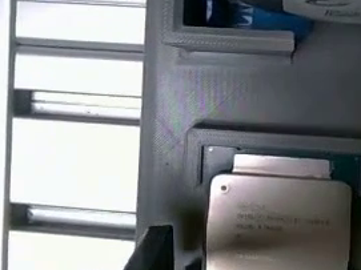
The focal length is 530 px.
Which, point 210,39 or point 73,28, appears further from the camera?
point 73,28

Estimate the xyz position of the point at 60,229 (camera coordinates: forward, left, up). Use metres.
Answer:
(0.193, 0.041, -0.033)

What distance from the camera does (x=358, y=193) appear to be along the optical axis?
0.151 m

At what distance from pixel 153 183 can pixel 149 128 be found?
1.8 cm

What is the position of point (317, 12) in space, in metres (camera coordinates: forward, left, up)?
(0.129, -0.035, 0.031)

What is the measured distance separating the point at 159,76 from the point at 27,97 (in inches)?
1.99

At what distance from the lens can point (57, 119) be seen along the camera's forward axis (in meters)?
0.186

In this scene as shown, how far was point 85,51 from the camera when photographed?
0.591 ft

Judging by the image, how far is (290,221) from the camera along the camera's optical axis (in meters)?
0.153

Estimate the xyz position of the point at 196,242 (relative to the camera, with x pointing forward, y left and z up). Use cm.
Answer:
(17.3, -0.6, -3.5)

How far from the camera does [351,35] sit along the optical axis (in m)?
0.156

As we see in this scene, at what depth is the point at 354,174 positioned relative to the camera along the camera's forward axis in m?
0.151

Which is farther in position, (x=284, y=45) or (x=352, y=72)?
(x=352, y=72)

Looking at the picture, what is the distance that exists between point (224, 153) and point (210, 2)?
4.7 centimetres

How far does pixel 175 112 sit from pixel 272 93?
3.2 centimetres

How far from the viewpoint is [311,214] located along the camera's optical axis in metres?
0.151

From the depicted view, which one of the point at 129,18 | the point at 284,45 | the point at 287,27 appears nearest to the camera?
the point at 284,45

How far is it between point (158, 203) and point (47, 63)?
61 millimetres

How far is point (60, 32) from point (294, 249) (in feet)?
0.343

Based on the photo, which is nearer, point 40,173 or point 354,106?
point 354,106

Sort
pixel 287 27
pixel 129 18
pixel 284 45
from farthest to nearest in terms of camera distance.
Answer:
pixel 129 18, pixel 287 27, pixel 284 45

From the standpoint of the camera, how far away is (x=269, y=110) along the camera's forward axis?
164 millimetres

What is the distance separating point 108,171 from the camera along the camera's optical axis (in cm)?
18.4
